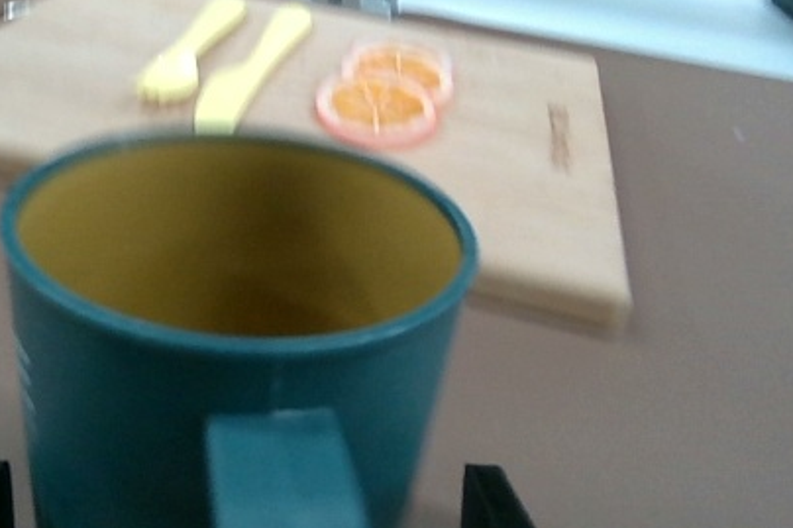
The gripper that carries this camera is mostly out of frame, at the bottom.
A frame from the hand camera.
1. Could you tell me the side and height adjustment to line the gripper up with the cup?
Move 0.001 m to the left and 0.043 m up to align with the cup.
2. how far is the cup in front of gripper along the direction its pointing
Roughly 0.010 m ahead of the tips.
